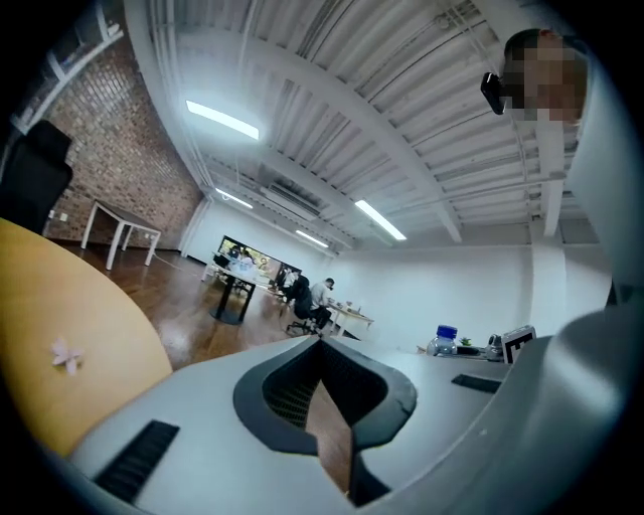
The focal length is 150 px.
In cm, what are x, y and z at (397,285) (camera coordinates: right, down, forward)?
(172.2, 62.4, 318.0)

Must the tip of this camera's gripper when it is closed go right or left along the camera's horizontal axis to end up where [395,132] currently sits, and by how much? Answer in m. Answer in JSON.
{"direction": "right", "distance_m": 0.821}

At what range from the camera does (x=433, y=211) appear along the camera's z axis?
89.75 inches

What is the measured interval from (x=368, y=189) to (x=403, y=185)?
0.61 metres

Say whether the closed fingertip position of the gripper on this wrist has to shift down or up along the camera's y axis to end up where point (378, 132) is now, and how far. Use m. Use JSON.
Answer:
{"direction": "up", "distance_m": 1.332}

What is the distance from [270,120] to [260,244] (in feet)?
13.02

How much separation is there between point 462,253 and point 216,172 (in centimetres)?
580.7

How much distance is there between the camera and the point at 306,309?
2.44 m

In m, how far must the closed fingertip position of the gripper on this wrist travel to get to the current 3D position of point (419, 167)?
2.13

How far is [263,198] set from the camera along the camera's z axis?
13.273 feet

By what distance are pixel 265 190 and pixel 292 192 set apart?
0.67m

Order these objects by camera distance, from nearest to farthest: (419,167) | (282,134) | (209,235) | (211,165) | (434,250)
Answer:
(419,167), (282,134), (434,250), (211,165), (209,235)

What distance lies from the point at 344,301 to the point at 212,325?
11.795ft

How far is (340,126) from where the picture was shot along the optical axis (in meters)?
1.54

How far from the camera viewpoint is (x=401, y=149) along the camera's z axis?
134.6 cm

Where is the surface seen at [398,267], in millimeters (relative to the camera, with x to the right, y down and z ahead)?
(1818, 225, 3332)

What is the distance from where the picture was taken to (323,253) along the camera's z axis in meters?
5.73

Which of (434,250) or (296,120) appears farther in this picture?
(434,250)

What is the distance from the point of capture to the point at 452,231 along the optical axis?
210.6cm

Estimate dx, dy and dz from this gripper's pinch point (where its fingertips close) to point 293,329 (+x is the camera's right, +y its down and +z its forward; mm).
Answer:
(-554, 1359, 2683)

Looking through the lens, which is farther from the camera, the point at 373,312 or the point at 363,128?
the point at 373,312

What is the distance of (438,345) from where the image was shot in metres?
0.21

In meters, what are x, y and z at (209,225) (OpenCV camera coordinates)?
(-3.756, -1.071, 4.419)

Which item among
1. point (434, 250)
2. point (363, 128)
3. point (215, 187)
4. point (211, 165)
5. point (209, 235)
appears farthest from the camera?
point (209, 235)

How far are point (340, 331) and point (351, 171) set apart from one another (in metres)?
2.75

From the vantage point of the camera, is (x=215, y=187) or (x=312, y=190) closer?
(x=312, y=190)

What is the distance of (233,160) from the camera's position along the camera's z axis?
296.1cm
